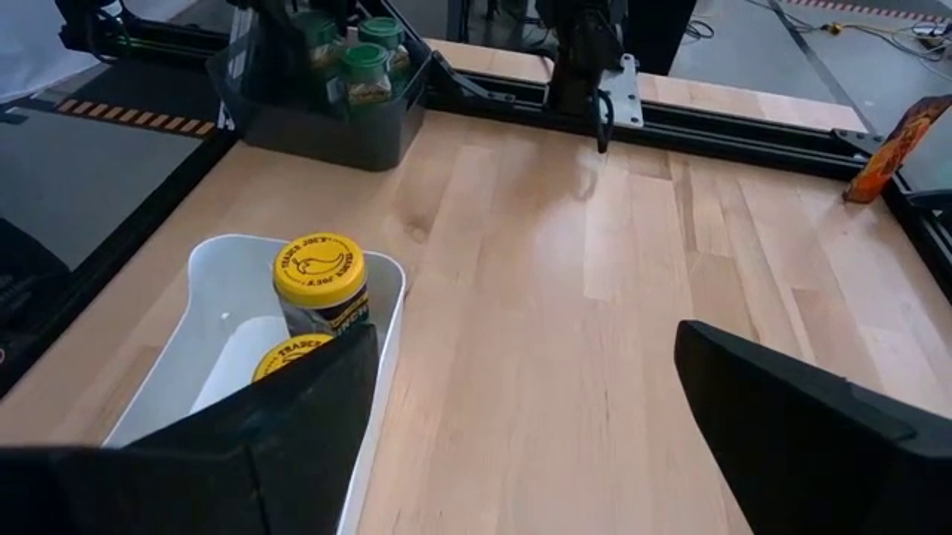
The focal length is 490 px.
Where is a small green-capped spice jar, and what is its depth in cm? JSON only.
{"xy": [365, 57], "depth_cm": 43.2}
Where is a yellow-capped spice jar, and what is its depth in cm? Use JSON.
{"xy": [319, 262], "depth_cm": 26.1}
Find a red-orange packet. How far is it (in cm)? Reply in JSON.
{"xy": [864, 187], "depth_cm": 51.3}
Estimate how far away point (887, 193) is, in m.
0.532
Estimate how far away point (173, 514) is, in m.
0.047
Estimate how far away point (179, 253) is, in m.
0.403
